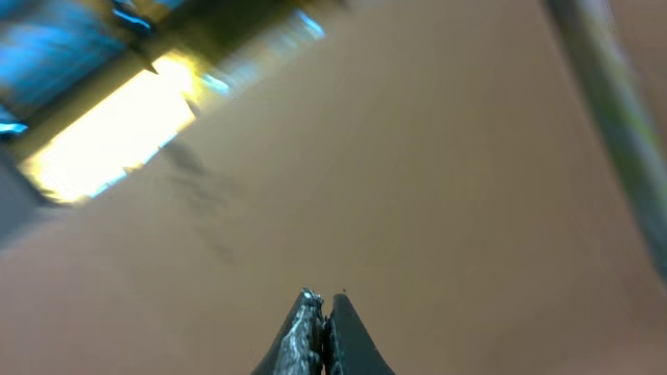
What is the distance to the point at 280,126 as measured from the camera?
558 millimetres

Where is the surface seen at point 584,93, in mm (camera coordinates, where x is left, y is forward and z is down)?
(-388, 513, -142)

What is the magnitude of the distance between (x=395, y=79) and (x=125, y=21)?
2.70m

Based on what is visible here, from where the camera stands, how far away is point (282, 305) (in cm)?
60.9

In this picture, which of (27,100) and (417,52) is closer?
(417,52)

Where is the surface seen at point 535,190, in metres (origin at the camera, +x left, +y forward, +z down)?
(-0.332, 0.546, 0.007)

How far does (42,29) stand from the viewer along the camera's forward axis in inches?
95.44

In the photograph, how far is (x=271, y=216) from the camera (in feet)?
1.91

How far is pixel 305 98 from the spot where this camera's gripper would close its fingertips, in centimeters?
48.8

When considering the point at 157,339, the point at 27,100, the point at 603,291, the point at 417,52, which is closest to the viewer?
the point at 417,52

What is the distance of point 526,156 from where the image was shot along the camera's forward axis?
53.7cm

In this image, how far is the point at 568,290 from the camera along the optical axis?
0.57 m

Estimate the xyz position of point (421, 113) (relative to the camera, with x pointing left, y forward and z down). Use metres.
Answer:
(-0.145, 0.539, -0.117)

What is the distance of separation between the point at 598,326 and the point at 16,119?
3552 mm

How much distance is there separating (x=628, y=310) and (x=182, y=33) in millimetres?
2811

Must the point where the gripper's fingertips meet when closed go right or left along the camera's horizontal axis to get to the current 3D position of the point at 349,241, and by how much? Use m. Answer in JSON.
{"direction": "right", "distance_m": 0.032}

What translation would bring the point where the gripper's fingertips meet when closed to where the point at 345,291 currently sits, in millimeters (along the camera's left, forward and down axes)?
(-26, 500, 150)

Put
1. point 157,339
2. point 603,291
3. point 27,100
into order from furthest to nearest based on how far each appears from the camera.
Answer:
point 27,100 > point 157,339 > point 603,291

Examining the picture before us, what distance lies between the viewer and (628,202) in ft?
1.78

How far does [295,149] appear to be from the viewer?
563mm

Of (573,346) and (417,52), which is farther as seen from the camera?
(573,346)

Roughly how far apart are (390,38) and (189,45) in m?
2.40

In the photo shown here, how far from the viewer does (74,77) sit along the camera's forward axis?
2530mm

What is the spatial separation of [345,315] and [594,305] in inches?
27.47

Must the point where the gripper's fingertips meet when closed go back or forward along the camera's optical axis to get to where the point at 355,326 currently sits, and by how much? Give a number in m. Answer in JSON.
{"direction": "back", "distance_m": 0.023}

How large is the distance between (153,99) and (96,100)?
1.460ft

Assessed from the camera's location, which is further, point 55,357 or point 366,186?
point 55,357
